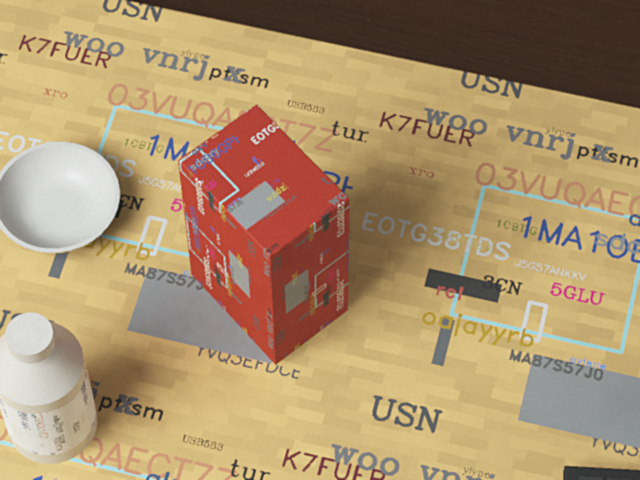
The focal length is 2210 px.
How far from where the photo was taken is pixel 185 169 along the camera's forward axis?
1442mm

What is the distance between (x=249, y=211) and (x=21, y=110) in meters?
0.298

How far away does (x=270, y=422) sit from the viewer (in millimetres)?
1526

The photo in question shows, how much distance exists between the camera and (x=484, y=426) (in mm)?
1524

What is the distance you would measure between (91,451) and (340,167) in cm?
28.4

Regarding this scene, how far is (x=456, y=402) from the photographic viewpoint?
1.533 m

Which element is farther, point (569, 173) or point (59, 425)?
point (569, 173)

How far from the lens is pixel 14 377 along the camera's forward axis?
1.422m

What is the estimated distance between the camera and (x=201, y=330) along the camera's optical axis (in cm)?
156.1

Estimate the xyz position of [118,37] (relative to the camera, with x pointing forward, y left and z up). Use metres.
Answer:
(1.682, 0.153, 0.154)

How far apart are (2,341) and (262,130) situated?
0.218m

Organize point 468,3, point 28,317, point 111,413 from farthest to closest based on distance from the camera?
point 468,3, point 111,413, point 28,317

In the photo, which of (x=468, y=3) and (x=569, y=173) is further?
(x=468, y=3)

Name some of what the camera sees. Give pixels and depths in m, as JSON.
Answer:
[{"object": "bottle", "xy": [45, 390], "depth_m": 1.425}, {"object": "bowl", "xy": [57, 197], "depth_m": 1.609}]

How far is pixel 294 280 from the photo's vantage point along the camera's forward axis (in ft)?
4.798

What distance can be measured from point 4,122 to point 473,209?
35.4 cm

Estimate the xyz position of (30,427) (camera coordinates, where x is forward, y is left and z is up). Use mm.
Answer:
(1460, 191, -124)

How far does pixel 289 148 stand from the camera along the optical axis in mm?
1447
